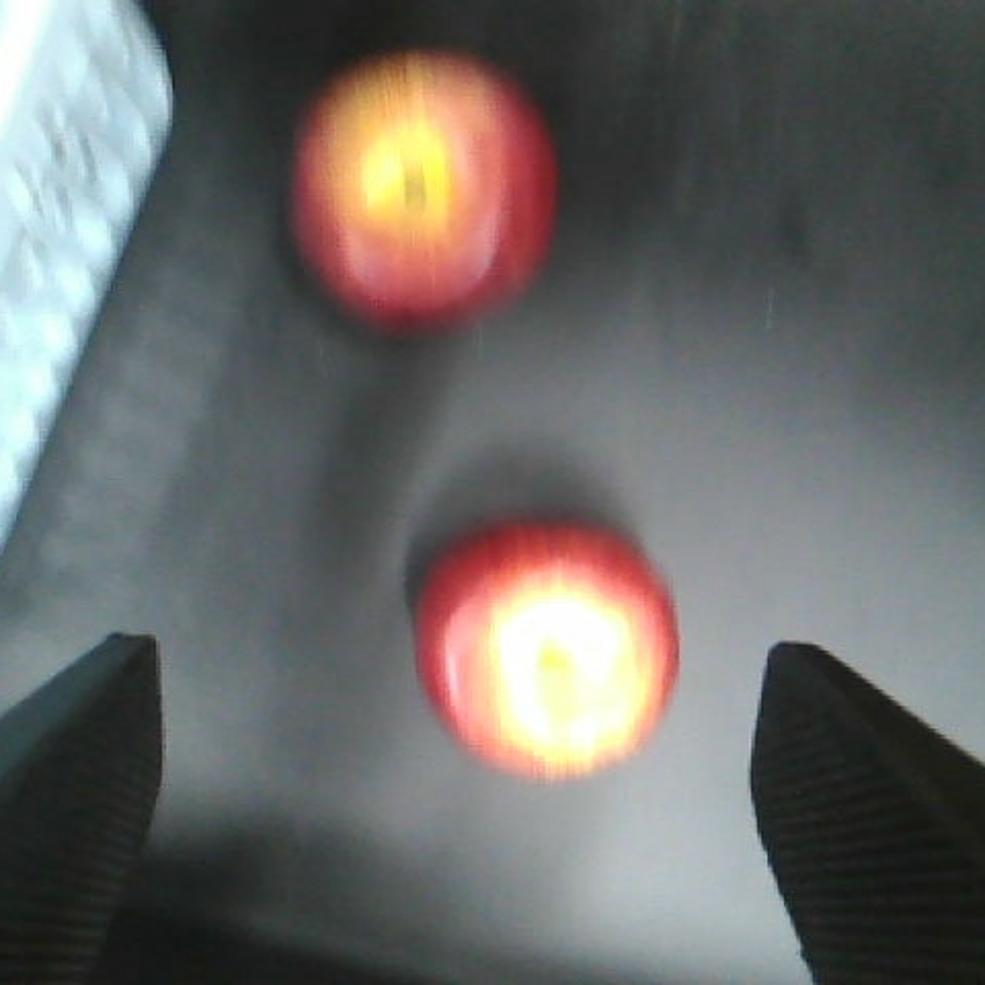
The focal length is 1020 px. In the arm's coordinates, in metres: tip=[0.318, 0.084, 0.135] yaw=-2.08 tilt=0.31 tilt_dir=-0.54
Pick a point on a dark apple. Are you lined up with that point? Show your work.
Dark apple: pixel (423, 154)
Going straight down, the gripper lands at: (454, 505)
Offset right in the image ≈ -0.011 m
Offset up in the image ≈ 0.104 m
Image right, in the arm's axes = (cos(yaw), sin(yaw)) = (cos(-2.08), sin(-2.08)) = (-0.487, -0.873)
Image up, in the arm's axes = (-sin(yaw), cos(yaw)) = (0.873, -0.487)
Move = offset right × image right + offset up × image up = -0.011 × (-0.487, -0.873) + 0.104 × (0.873, -0.487) = (0.096, -0.041) m
Goal = tip + move = (0.318, 0.084) + (0.096, -0.041) = (0.414, 0.043) m
Length of the move = √(0.096² + (-0.041)²) = 0.104 m
Lined up (within 0.02 m)? 0.104 ≥ 0.02, so no
